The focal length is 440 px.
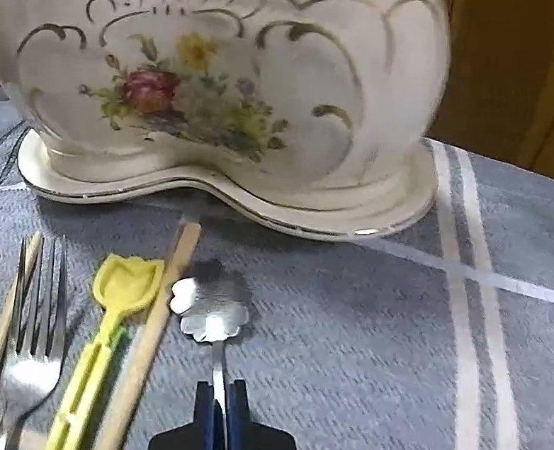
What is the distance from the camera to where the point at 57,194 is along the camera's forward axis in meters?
0.161

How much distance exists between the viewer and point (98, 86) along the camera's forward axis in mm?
128

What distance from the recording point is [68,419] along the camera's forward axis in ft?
0.360

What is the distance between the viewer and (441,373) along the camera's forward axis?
0.135 m

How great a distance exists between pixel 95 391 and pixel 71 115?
0.306 feet

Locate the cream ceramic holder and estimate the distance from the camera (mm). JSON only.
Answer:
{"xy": [208, 60], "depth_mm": 120}

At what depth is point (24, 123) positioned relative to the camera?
0.759 ft

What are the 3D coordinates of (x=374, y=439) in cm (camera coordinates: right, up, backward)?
(3.1, -6.3, -11.8)

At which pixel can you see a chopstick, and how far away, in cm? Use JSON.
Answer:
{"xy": [151, 343], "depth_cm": 13.6}

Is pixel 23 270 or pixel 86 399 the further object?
pixel 23 270

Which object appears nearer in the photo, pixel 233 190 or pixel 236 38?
pixel 236 38

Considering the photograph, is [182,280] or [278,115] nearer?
[278,115]

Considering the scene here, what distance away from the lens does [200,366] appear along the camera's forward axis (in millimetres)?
133

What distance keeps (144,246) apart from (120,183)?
0.027 metres

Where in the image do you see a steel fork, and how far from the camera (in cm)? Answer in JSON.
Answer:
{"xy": [30, 349], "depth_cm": 13.1}

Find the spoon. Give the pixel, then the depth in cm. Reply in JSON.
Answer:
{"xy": [215, 310], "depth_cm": 14.9}

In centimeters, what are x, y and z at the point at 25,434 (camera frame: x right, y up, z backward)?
(-7.8, -6.4, -10.8)

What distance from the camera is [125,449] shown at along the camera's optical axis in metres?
0.110

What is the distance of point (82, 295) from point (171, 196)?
61mm

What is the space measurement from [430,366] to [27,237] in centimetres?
17.1

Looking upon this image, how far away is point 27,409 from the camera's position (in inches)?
4.52
